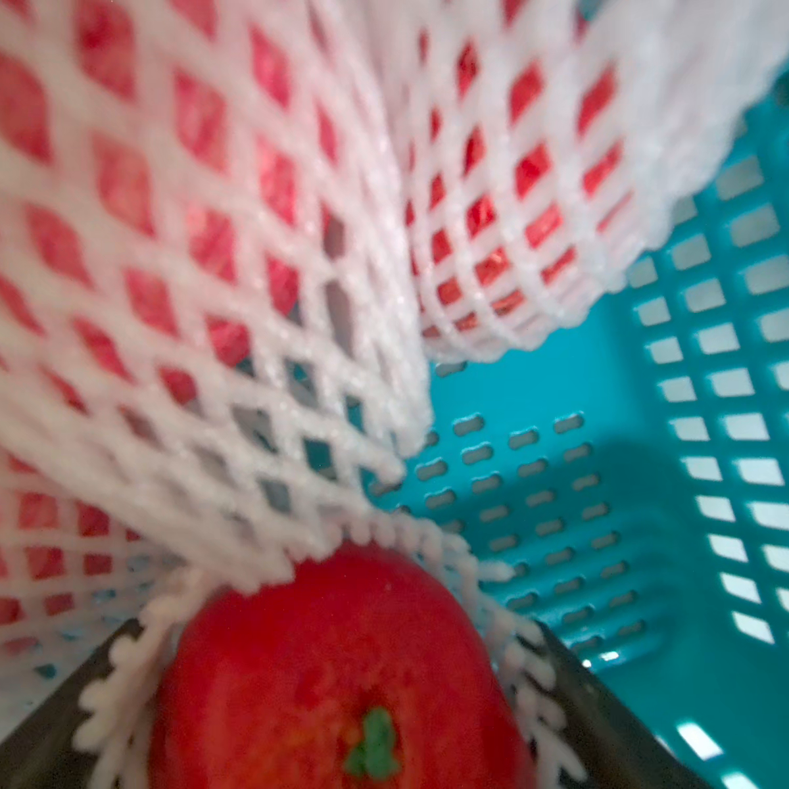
(1) Robot, how far are your fingertips from the basket @ (x=715, y=497)?
A: 19.9 centimeters B: 6.2 centimeters C: 11.1 centimeters D: 35.6 centimeters
Solution: C
